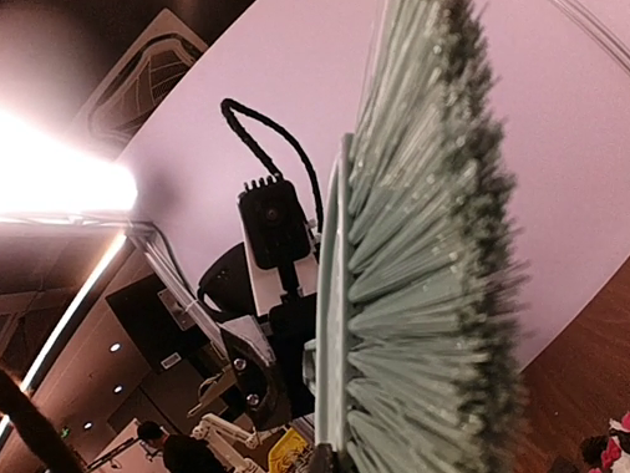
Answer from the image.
Query: Report the depth difference of the spot at pixel (79,31) with respect to the spot at pixel (214,172). (Unit: centimeters)
Result: around 87.8 cm
Query: how much further back is the spot at pixel (29,74) compared to the spot at pixel (570,284)
(Unit: centimeters)
Result: around 102.6 cm
Query: Estimate how far from the lens the spot at pixel (115,208) is. (Unit: centimeters)
Result: around 75.6 cm
Query: Is the spot at pixel (609,249) or is the spot at pixel (24,137) the farther one from the camera?
Result: the spot at pixel (609,249)
